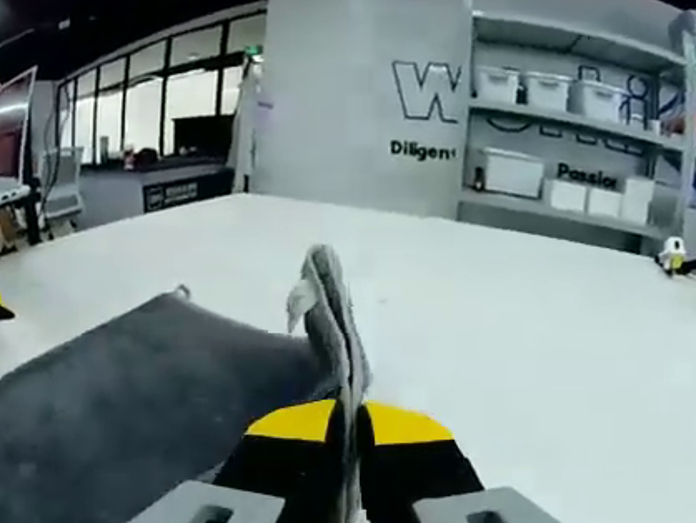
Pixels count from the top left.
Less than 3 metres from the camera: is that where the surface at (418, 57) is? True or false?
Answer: true
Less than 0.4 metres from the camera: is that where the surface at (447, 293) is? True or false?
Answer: false
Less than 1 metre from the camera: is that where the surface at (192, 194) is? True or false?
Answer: false
